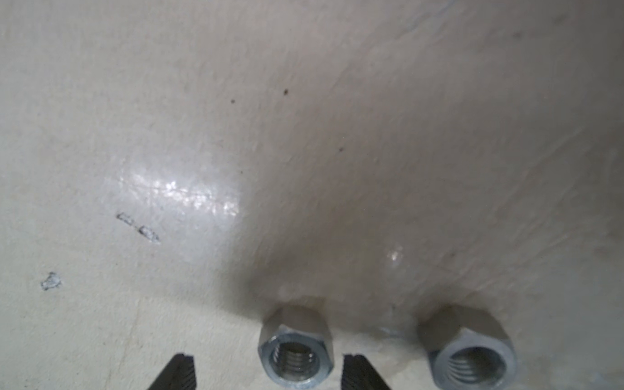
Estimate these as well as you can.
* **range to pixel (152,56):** 85 millimeters.
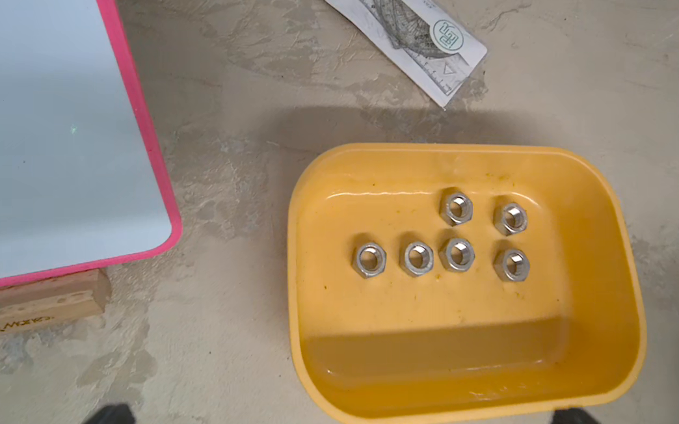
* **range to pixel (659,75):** 435 millimeters.
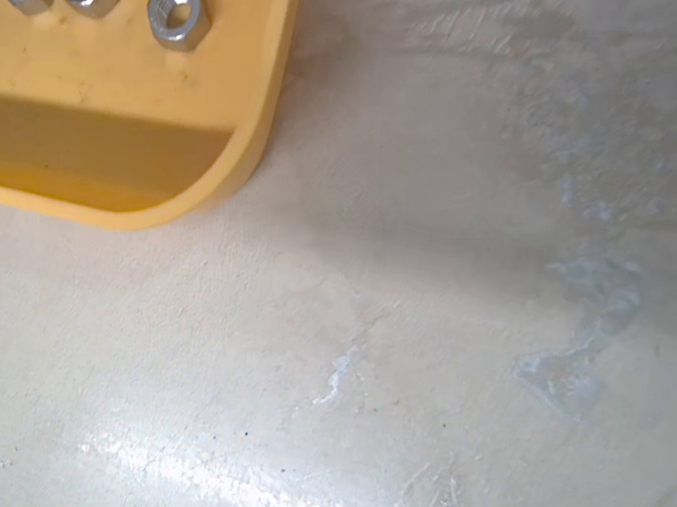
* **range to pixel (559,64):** 219 millimeters.
